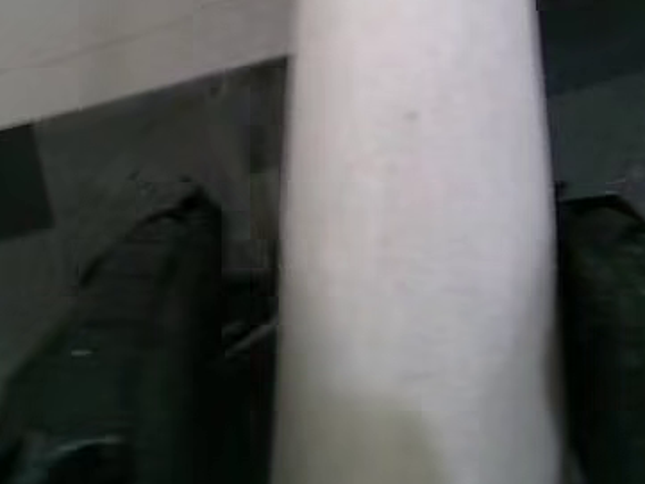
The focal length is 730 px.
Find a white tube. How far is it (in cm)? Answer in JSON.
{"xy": [420, 438], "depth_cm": 6.9}
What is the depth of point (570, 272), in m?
0.076
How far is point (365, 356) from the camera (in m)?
0.072
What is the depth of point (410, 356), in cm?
7.1
